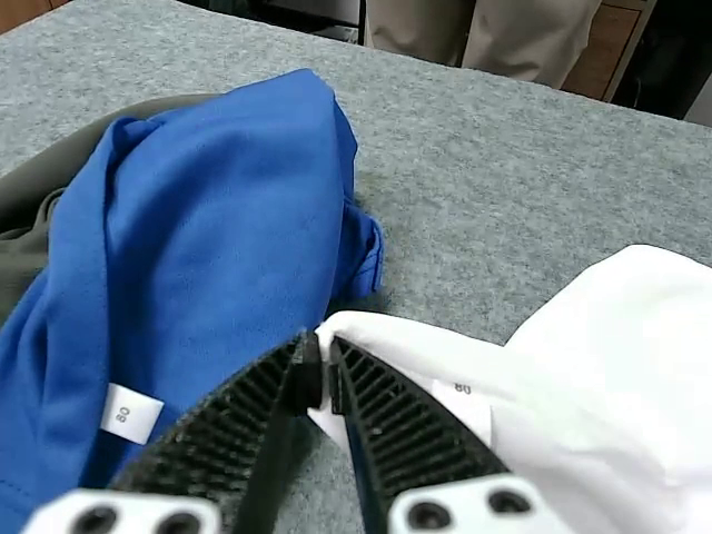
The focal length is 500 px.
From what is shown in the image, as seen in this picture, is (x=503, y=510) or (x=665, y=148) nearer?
(x=503, y=510)

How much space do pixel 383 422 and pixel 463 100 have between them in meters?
0.30

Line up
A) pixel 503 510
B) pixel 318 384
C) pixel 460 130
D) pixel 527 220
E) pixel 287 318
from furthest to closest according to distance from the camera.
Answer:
pixel 460 130 → pixel 527 220 → pixel 287 318 → pixel 318 384 → pixel 503 510

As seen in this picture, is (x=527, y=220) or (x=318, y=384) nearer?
(x=318, y=384)

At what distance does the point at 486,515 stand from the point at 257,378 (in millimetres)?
56

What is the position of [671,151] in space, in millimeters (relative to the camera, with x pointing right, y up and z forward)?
(193, 64, 299)

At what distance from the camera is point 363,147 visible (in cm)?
32.0

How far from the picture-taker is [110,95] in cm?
38.4

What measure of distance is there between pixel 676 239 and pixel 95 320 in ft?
0.86

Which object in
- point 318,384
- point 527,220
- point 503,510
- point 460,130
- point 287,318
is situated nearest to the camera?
point 503,510

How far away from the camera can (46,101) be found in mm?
382

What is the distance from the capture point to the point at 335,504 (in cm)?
17.4

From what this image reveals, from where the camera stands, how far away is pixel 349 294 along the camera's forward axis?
0.744 feet

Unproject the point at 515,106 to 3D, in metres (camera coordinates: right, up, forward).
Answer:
(0.116, 0.103, 0.341)

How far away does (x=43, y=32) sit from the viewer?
0.47m

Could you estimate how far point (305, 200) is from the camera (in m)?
0.19

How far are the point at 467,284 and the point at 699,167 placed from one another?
0.544 feet

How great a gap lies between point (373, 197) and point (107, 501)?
0.23 m

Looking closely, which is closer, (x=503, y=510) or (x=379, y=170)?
(x=503, y=510)

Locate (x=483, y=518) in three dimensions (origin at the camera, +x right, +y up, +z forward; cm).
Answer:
(1.9, -3.6, 7.0)

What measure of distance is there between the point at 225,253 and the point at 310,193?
39 mm

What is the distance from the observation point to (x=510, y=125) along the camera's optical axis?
326mm

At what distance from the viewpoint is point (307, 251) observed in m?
0.18
